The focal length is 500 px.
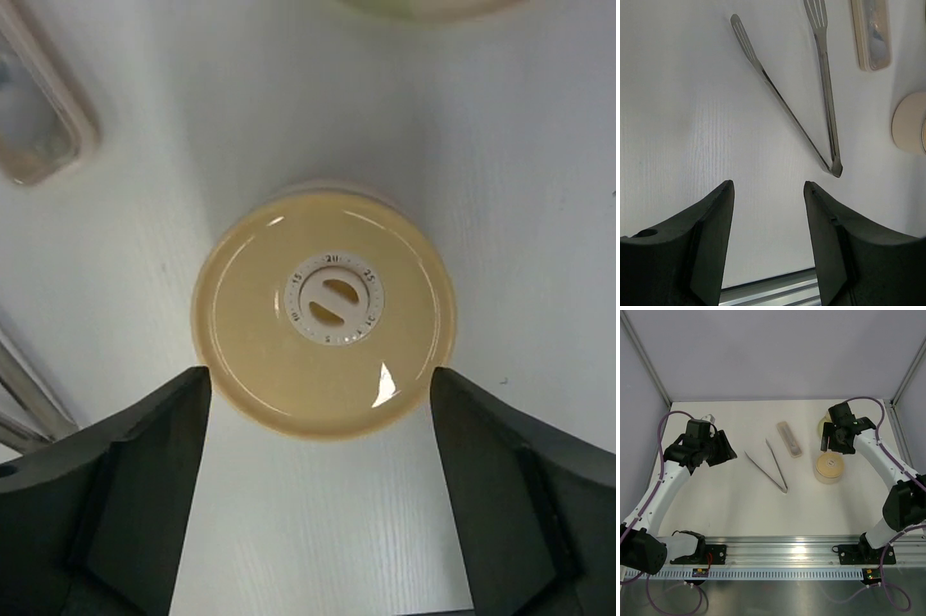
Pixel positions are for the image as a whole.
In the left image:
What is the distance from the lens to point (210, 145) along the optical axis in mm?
262

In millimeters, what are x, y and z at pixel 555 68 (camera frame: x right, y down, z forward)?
(121, -117, 240)

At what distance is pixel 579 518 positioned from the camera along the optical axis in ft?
0.208

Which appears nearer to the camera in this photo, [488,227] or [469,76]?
[469,76]

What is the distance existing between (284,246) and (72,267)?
148mm

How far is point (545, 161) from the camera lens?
255mm

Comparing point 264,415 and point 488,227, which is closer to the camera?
point 264,415

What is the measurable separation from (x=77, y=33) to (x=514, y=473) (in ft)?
0.894

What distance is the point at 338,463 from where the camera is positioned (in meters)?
0.324

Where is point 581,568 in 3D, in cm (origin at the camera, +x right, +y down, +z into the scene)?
(3.6, 3.4, 6.4)

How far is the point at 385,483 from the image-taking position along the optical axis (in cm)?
32.7

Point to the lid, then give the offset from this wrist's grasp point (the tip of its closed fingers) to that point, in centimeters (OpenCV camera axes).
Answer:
(322, 310), offset (0.3, -2.0, 6.7)

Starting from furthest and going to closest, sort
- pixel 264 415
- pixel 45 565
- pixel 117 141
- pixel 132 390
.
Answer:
1. pixel 132 390
2. pixel 117 141
3. pixel 264 415
4. pixel 45 565

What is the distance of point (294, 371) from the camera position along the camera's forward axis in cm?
22.7

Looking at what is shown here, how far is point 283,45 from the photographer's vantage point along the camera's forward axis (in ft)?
0.801

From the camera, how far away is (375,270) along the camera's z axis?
0.208 metres

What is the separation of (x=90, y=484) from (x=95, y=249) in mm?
232
